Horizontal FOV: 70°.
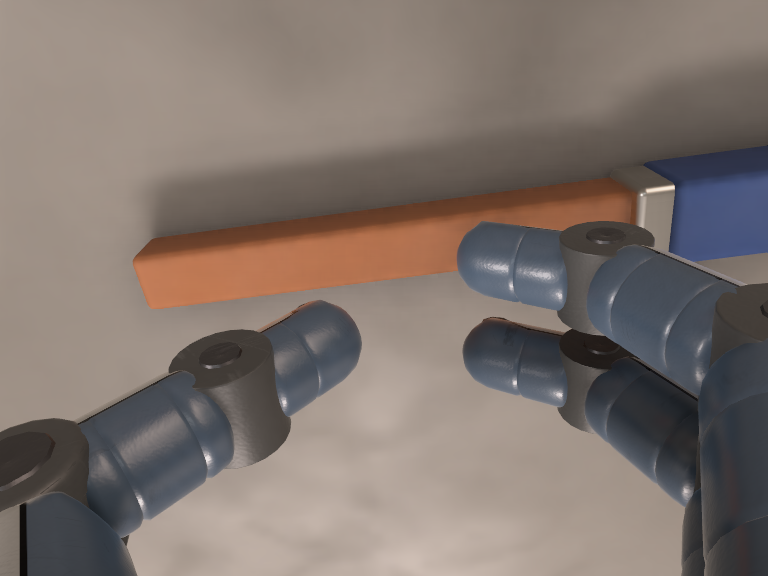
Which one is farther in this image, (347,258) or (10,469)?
(347,258)

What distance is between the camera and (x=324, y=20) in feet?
0.436

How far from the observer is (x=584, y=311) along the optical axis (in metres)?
0.100

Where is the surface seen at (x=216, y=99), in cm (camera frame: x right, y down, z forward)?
(-4.3, -4.8, 14.0)

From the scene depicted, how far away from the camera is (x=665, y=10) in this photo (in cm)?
13.3

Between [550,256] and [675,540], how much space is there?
0.591 ft

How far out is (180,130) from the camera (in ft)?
0.472

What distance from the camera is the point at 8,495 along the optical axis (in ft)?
0.237

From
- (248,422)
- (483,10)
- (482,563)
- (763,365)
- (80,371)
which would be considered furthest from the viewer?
(482,563)

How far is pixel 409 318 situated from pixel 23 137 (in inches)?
4.56

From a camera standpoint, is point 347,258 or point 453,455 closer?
point 347,258

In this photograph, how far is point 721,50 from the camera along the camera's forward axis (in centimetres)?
13.8

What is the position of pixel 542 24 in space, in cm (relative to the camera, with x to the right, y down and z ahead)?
(3.9, -6.4, 13.4)

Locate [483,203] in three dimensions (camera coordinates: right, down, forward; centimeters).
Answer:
(2.6, -2.2, 14.5)

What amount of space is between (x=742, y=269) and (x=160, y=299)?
168mm

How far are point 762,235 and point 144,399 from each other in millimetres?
144

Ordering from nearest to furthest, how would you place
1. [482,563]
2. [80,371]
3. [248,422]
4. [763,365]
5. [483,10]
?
[763,365]
[248,422]
[483,10]
[80,371]
[482,563]

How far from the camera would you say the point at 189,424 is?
89mm

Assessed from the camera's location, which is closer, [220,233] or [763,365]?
[763,365]

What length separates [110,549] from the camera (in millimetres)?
69

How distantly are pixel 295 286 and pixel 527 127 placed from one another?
0.074 metres

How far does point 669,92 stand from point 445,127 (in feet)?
0.190

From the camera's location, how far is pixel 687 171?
0.137 meters
